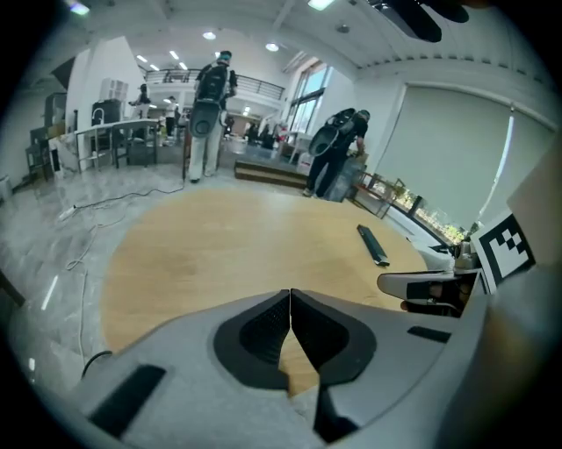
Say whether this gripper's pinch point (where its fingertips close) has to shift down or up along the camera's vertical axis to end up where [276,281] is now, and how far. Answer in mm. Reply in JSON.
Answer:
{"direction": "down", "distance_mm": 33}

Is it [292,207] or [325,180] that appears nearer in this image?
[292,207]

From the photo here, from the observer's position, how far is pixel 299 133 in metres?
2.488

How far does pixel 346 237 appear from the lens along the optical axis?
0.375 m

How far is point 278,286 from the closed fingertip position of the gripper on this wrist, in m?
0.090

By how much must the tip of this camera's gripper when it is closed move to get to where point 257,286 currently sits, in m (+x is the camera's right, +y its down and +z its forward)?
(-0.048, 0.035, 0.069)

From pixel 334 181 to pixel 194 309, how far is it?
2181 millimetres

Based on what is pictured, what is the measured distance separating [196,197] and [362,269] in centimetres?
45.6

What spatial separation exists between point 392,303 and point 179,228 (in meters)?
0.453

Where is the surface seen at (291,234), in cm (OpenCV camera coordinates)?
(1.4, 2.2, 30.8)

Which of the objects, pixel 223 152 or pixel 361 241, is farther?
pixel 223 152

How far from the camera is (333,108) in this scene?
2455 millimetres

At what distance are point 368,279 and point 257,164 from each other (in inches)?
92.15

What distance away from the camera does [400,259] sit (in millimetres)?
368

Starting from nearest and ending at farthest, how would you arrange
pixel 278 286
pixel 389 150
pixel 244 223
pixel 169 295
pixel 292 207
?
pixel 169 295 → pixel 278 286 → pixel 244 223 → pixel 292 207 → pixel 389 150

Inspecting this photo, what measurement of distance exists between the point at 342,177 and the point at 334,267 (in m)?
1.987

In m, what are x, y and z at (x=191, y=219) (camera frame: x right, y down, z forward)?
(-0.198, -0.012, 0.247)

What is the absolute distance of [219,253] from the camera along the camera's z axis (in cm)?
20.4

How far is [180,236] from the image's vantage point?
7.98 inches

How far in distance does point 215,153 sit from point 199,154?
0.300 meters

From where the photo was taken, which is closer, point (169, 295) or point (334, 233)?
point (169, 295)

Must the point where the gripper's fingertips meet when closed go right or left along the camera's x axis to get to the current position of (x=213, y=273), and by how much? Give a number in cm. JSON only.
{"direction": "left", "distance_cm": 11.2}

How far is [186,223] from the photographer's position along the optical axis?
234mm

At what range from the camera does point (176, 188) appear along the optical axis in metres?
1.187

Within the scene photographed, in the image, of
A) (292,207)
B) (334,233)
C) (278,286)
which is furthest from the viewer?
(292,207)

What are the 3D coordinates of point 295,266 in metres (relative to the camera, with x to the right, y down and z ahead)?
(0.017, 0.074, 0.233)

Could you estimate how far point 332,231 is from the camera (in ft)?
1.246
